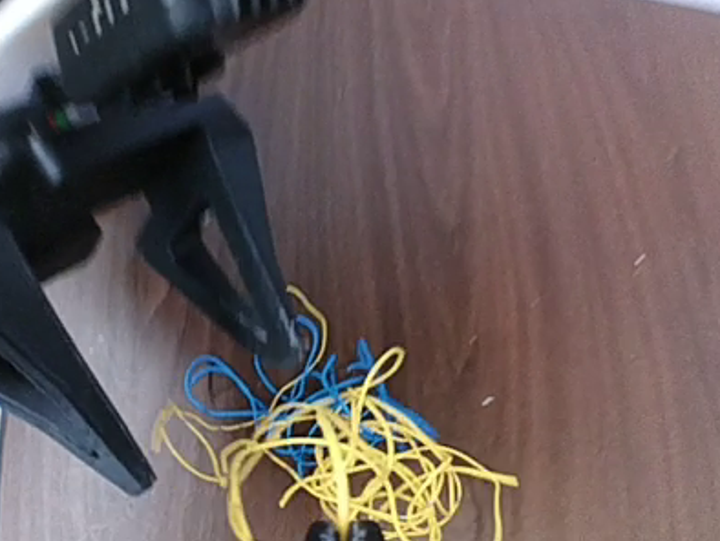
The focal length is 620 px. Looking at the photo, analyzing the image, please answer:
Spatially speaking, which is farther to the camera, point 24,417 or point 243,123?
point 243,123

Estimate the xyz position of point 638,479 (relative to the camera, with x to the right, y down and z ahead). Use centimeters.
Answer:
(17.4, 13.3, 34.8)

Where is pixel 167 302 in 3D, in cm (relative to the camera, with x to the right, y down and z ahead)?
(-11.5, 2.0, 36.0)

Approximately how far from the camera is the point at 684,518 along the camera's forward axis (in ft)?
1.118

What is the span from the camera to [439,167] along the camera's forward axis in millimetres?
414

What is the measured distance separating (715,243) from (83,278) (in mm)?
444

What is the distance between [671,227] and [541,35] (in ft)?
0.622

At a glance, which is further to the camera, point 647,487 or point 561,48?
point 561,48

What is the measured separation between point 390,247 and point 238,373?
0.122 meters

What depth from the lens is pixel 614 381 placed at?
1.216ft

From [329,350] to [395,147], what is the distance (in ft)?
0.486

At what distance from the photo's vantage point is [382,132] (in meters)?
0.421

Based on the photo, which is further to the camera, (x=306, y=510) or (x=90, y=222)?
(x=306, y=510)

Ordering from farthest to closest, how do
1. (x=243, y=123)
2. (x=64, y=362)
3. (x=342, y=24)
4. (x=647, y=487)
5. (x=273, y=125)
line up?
(x=342, y=24), (x=273, y=125), (x=647, y=487), (x=243, y=123), (x=64, y=362)

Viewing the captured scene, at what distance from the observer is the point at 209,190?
7.25 inches

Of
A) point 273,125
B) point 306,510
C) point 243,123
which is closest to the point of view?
point 243,123

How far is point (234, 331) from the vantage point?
0.656ft

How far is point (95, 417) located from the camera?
5.36 inches

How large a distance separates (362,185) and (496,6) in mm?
215

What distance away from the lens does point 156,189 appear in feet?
0.648

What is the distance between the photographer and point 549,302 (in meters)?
0.386

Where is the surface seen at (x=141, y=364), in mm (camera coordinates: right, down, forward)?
(-127, 56, 345)

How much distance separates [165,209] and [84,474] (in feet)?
0.663
